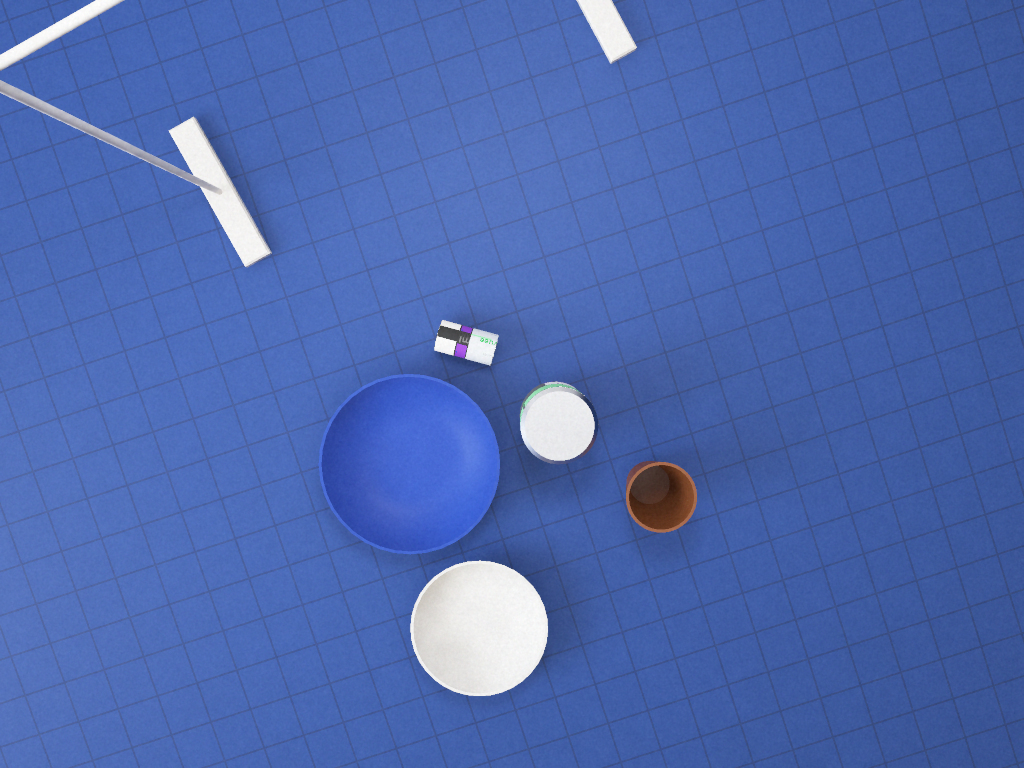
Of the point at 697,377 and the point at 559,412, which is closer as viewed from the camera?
the point at 559,412

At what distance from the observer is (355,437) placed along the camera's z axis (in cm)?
99.6

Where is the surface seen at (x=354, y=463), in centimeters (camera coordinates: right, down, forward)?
(-16.6, 8.4, 99.9)

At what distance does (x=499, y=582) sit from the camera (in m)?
1.006

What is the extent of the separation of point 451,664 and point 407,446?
0.236m

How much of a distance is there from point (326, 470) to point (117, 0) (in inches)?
21.18

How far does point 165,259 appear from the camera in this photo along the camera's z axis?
99.7cm

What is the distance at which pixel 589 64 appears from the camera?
98.6 cm

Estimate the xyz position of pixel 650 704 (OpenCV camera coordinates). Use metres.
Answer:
(0.149, 0.346, 1.022)

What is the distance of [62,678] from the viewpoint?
3.351 feet

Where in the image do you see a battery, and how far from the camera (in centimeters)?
(466, 342), 96.9 centimeters

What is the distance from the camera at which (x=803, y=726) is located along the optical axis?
1.023m

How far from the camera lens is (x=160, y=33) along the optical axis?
985 millimetres

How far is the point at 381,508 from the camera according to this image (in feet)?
3.288

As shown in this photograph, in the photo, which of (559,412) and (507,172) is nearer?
(559,412)

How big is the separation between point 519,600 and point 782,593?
282 millimetres

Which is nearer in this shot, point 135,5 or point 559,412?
point 559,412

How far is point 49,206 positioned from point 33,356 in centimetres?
15.9
